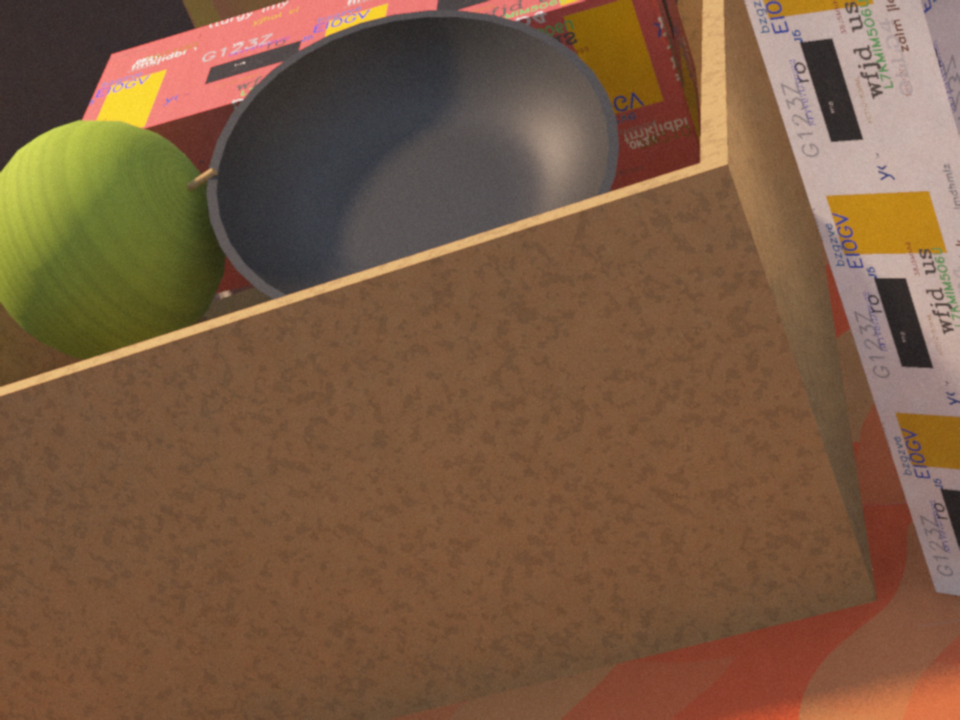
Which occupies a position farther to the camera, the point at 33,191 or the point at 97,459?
the point at 33,191

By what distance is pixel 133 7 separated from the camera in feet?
3.844

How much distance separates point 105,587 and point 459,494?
100mm

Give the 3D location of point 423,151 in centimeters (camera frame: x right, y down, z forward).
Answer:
(-1.8, -6.5, 52.8)

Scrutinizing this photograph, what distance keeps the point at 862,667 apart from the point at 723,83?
14.8 centimetres

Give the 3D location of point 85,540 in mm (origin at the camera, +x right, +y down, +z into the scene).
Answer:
(-102, 47, 438)

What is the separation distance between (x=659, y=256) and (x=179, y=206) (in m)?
0.176

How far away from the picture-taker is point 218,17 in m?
4.720

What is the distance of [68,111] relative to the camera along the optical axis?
1125 mm

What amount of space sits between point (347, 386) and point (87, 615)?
0.337 feet

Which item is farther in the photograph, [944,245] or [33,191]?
[33,191]

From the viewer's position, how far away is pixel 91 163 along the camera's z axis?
492mm

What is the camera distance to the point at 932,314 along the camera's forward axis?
0.364 meters

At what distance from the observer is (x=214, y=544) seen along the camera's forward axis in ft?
1.423

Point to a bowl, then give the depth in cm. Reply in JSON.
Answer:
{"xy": [404, 145], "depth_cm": 53.0}

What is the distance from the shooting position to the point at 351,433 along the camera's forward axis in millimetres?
414

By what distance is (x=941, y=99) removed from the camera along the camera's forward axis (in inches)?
13.14
